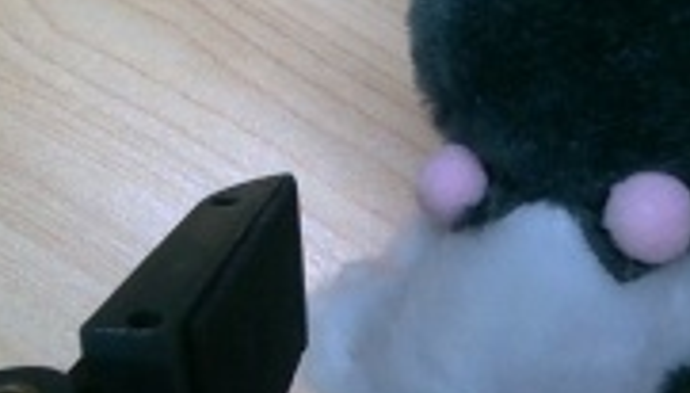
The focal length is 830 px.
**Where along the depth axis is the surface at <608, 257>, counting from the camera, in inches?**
around 3.8 in

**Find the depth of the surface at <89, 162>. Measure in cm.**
around 17.9 cm

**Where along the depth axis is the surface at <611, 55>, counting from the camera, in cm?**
around 9.2 cm

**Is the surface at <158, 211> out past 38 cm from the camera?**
no

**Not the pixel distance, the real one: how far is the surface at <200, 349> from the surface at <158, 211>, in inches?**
around 4.0 in

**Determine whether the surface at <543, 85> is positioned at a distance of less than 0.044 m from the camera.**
no

